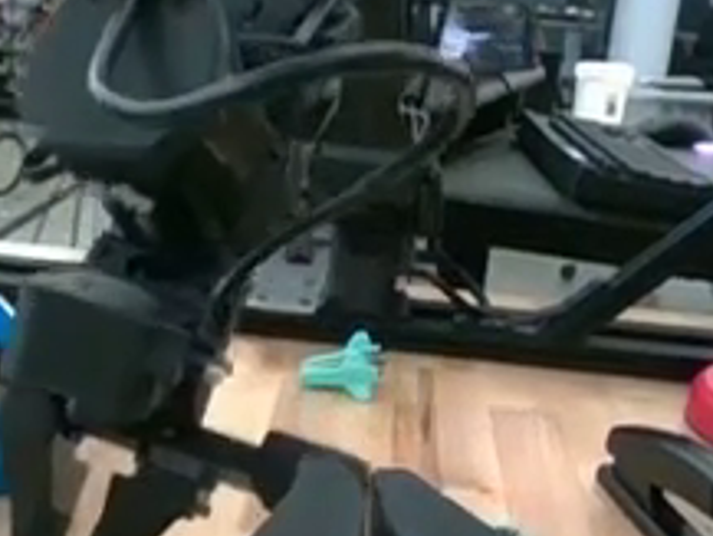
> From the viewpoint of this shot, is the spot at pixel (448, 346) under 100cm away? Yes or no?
yes
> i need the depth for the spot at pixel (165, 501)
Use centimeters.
35.6
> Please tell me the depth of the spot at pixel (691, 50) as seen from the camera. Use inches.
161.6
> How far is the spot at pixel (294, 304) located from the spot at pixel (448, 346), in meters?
0.109
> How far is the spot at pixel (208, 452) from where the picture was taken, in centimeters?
36.1
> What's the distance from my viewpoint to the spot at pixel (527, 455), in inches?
22.7
